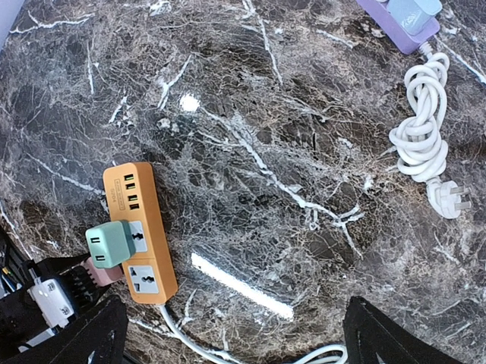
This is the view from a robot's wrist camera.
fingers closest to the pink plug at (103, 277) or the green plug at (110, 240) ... The green plug
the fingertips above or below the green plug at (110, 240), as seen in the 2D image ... Below
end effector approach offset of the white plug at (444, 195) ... 9.7 centimetres
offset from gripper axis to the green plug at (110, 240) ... Left: 12.0 centimetres; down: 5.9 centimetres
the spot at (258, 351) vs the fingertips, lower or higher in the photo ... Lower
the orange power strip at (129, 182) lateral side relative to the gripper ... Left
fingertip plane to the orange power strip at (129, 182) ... 16.8 centimetres
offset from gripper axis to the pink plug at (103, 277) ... Left: 16.4 centimetres; down: 13.8 centimetres
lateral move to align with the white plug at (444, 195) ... Right: 18.5 centimetres
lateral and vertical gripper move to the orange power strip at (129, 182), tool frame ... Left: 11.2 centimetres; down: 2.3 centimetres
